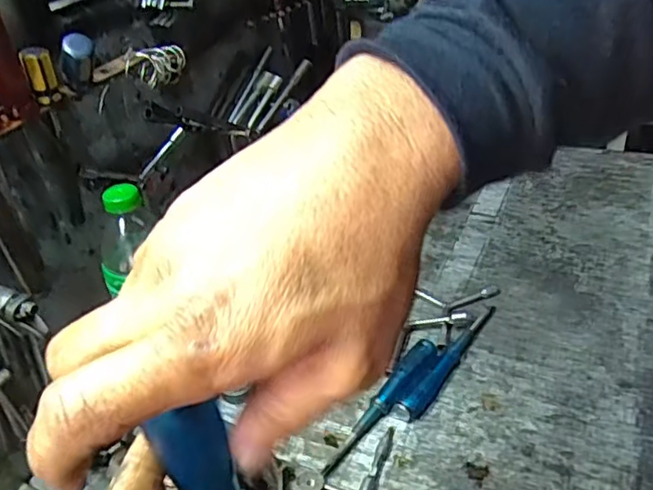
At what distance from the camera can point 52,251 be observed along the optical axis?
0.57 m

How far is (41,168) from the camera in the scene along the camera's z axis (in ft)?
1.81

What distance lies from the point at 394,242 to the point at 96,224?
51.3 cm

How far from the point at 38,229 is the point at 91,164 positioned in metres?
0.09

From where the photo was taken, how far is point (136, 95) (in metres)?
0.64

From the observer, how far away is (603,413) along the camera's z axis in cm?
60.8

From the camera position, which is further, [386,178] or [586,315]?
[586,315]

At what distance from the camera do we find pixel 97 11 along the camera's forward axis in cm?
58.2

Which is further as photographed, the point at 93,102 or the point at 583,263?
the point at 583,263

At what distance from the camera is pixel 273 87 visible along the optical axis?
73.9cm

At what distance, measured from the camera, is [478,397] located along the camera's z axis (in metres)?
0.64

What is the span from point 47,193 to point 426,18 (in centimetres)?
46.5

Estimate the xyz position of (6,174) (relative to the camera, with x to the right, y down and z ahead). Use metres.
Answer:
(-0.276, -0.061, 0.512)

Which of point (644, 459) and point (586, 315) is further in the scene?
point (586, 315)

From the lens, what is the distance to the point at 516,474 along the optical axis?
56.1cm

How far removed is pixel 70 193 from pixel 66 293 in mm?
106

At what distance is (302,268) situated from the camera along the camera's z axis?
180 millimetres

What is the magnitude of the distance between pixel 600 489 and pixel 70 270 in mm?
557

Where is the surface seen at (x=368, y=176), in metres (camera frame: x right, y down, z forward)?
(0.013, -0.021, 0.182)

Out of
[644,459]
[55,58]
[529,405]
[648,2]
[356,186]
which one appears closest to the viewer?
[356,186]

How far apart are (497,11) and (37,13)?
0.45m

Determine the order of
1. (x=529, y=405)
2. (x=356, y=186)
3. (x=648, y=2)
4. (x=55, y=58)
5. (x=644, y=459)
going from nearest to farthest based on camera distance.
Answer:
(x=356, y=186) < (x=648, y=2) < (x=55, y=58) < (x=644, y=459) < (x=529, y=405)

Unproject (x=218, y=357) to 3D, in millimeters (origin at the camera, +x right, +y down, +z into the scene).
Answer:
(-32, 33, 176)
